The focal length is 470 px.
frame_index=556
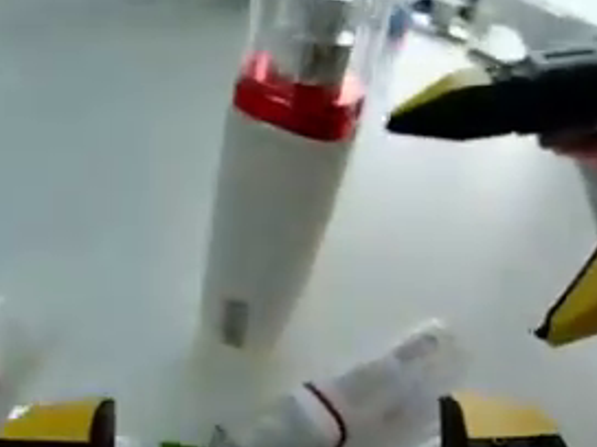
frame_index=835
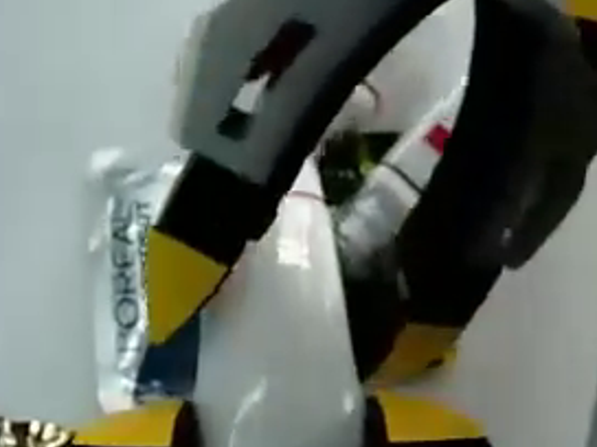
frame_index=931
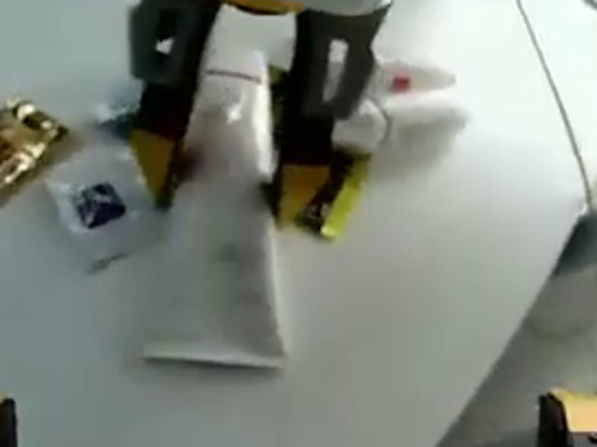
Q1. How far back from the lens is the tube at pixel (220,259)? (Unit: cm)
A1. 21.1

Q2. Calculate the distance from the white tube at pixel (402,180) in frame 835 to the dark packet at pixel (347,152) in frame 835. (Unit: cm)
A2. 3.9

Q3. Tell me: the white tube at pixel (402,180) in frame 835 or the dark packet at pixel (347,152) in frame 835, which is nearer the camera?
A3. white tube

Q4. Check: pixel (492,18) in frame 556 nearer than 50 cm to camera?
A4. No

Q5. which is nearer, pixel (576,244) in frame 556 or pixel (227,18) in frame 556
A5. pixel (576,244) in frame 556

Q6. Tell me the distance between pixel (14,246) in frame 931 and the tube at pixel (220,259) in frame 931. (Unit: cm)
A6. 10.1

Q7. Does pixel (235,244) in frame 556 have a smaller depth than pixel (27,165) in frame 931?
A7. Yes

